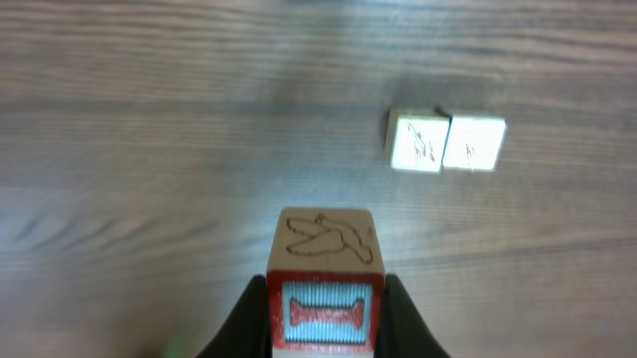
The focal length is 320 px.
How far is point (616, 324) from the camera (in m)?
0.273
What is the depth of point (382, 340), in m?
0.060
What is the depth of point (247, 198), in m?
0.237
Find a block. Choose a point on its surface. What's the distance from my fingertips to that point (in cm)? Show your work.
Where the fingertips would meet: pixel (316, 294), depth ~ 9.5 cm
Block: pixel (325, 268), depth ~ 7.8 cm
Forward = object depth - fingertip depth = 7.8 - 9.5 = -1.7 cm
Right of the fingertips ~ 0.3 cm
Down from the fingertips ~ -1.2 cm
Straight-line distance = sqrt(forward**2 + right**2 + down**2) = sqrt((-1.7)**2 + 0.3**2 + (-1.2)**2) = 2.1 cm
